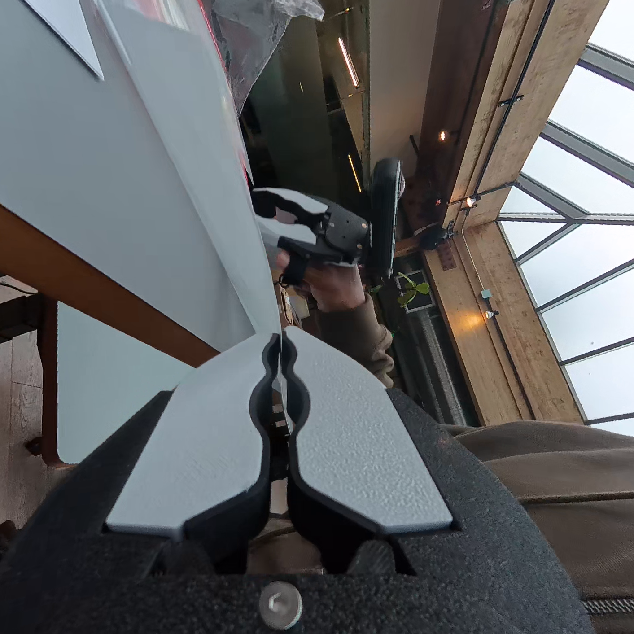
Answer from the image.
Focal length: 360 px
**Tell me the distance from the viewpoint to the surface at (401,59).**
194.8 in from the camera.

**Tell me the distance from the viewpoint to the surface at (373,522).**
2.4 in from the camera.

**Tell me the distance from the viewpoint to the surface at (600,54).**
159.8 in from the camera.

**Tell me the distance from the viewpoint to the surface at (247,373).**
3.9 in from the camera.

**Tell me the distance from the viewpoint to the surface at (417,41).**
189.5 in from the camera.

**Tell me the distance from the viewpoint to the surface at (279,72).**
184.7 in from the camera.

